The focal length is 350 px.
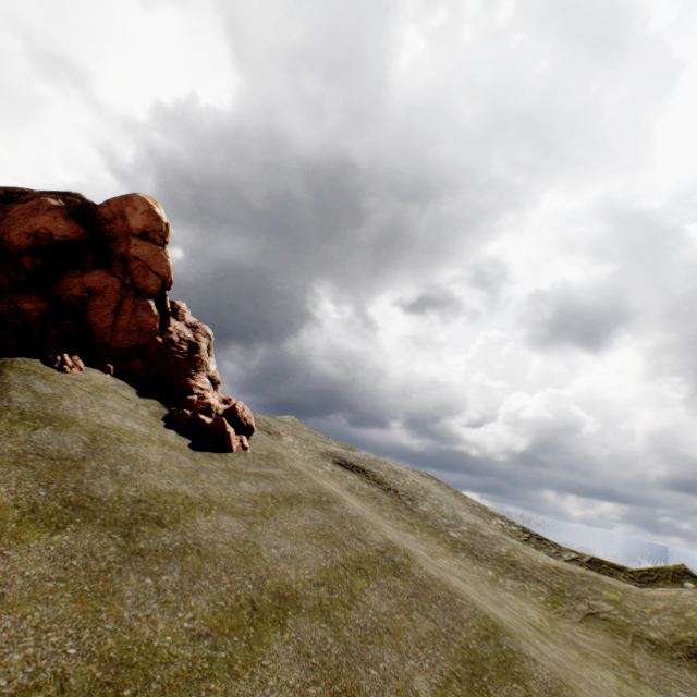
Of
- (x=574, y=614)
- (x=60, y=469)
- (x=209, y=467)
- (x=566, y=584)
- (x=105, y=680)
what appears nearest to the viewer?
(x=105, y=680)

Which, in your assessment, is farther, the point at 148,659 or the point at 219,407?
the point at 219,407

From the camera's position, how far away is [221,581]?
6.77 metres

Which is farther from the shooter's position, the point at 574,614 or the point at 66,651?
the point at 574,614

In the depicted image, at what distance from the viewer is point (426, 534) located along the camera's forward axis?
994 inches

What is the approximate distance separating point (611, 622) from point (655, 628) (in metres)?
2.20

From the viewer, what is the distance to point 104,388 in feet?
40.6

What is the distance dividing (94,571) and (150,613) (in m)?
1.21

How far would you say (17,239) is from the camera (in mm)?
13352

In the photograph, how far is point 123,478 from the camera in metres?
8.06

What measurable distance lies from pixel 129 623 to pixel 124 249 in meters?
14.2

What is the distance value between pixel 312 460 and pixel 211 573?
28.3m

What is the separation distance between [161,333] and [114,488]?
9.97m

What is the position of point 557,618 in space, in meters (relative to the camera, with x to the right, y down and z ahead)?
(11.07, 14.31, 18.50)

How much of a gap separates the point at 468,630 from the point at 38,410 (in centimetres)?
1197

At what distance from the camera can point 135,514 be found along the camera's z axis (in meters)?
7.27

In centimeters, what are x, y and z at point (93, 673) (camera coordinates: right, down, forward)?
(-328, 418, 448)

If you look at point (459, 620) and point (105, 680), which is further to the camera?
point (459, 620)

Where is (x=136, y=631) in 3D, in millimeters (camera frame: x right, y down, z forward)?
(-3165, 4223, 5207)

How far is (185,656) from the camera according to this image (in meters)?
5.17

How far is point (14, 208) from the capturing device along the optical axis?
577 inches

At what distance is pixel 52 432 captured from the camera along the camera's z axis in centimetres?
830

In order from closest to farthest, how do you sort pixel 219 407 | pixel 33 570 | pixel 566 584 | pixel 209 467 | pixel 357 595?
pixel 33 570, pixel 357 595, pixel 209 467, pixel 219 407, pixel 566 584
